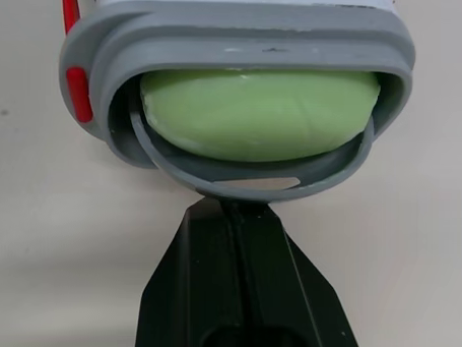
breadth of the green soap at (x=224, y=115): 0.017 metres
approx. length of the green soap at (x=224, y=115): 0.045 metres
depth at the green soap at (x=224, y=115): 0.073 metres
